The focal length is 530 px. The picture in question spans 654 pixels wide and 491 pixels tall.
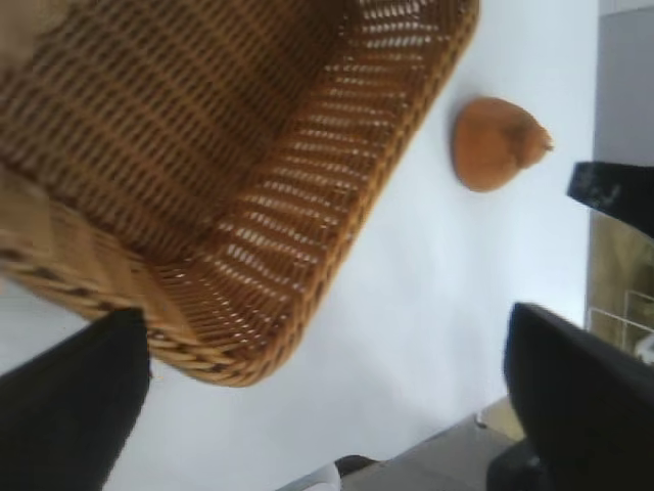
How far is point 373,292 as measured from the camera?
1.414 ft

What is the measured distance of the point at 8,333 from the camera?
24.6 centimetres

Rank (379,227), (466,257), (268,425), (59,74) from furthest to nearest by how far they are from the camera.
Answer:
1. (466,257)
2. (379,227)
3. (268,425)
4. (59,74)

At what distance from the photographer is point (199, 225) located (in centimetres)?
30.0

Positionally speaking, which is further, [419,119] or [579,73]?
[579,73]

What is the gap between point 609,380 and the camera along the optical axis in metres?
0.085

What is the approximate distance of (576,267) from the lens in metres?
0.702

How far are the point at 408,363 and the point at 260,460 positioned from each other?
0.548 ft

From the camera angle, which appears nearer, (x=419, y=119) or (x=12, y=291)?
(x=12, y=291)

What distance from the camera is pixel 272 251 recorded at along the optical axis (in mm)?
285

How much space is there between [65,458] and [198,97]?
0.231 m

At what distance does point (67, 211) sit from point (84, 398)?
0.171 meters

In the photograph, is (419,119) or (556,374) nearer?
(556,374)

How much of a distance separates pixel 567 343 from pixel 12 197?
0.206 m

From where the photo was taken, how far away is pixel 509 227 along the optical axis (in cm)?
56.6

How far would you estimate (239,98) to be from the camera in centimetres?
30.6

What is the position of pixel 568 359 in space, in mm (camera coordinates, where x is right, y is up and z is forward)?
(43, -23, 97)

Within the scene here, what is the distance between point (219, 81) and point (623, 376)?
262mm

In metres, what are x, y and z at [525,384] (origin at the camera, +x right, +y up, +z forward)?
(0.042, -0.033, 0.115)

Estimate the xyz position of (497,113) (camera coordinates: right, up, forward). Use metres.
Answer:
(0.142, 0.103, 0.460)

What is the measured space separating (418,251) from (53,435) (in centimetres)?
39.9

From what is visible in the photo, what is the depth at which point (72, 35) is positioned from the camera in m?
0.245

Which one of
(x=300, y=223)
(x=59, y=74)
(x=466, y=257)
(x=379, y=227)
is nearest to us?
(x=59, y=74)
